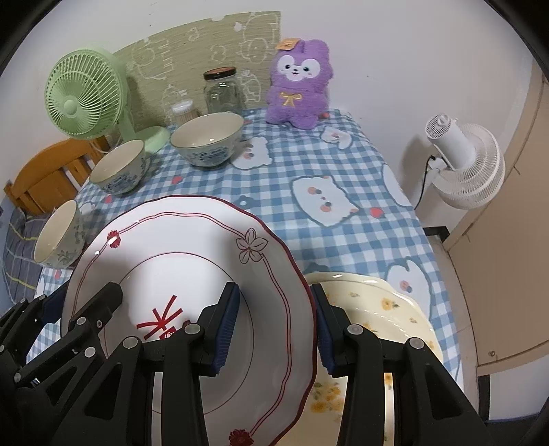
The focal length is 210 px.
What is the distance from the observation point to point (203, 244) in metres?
0.134

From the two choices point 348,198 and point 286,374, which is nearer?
point 286,374

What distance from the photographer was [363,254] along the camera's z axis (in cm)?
23.5

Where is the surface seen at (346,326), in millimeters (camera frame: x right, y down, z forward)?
(31, 38, 80)

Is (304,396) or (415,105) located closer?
(304,396)

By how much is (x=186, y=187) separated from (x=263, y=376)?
12.04 inches

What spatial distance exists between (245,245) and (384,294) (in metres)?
0.136

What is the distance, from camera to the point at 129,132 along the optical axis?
1.236 ft

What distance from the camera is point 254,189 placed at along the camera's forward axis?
1.010 ft

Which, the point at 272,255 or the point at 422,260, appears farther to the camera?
the point at 422,260

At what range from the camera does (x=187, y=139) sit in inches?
12.84

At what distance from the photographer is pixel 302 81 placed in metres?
0.339

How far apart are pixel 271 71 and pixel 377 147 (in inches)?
16.46

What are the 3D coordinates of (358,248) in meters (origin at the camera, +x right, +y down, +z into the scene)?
(0.103, 0.015, 0.240)

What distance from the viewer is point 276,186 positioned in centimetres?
30.9

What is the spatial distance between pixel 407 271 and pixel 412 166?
2.103ft

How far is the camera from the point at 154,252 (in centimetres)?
13.8

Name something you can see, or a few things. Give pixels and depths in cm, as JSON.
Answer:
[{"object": "checked tablecloth", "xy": [343, 178], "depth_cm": 31.7}, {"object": "yellow floral plate", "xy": [377, 309], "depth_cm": 16.0}, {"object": "red-rimmed plate", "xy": [192, 274], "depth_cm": 13.4}]
